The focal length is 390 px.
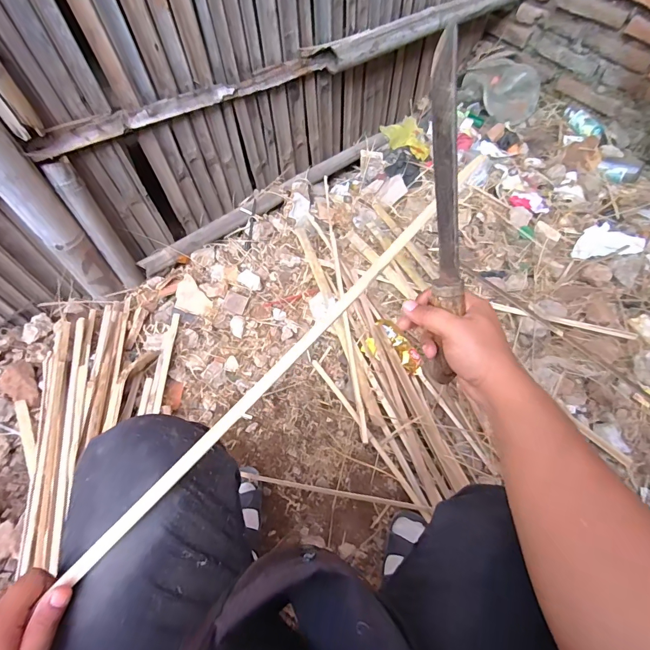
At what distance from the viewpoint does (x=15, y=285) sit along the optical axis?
34.04 inches

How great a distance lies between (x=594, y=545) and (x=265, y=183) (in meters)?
1.034

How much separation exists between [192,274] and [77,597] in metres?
0.735

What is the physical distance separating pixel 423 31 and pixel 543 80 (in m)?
0.563

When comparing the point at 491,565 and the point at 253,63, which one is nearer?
the point at 491,565

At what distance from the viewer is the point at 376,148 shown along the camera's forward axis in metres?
1.238

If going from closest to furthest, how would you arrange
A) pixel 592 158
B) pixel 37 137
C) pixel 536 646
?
1. pixel 536 646
2. pixel 37 137
3. pixel 592 158

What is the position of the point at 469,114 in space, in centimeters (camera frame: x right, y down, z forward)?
(49.0, -71.6, 131.3)

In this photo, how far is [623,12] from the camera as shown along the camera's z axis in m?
1.096

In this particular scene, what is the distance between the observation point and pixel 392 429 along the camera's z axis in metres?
0.822

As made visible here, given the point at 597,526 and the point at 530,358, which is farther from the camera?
the point at 530,358

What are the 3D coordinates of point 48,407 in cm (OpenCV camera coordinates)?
(-56.5, 16.9, 78.9)

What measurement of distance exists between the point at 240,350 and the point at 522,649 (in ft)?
2.413

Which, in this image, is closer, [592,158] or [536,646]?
[536,646]

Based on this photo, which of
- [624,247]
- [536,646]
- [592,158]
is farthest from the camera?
[592,158]

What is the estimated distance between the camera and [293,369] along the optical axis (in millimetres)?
914

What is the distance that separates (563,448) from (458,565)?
6.23 inches

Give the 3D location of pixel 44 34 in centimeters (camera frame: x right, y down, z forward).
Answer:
(-44.6, -46.1, 61.4)

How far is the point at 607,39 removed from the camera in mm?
1148

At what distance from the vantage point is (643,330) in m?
0.903

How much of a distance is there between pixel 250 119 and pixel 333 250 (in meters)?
0.369

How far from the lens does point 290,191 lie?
1075 mm

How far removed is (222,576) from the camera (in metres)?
0.400
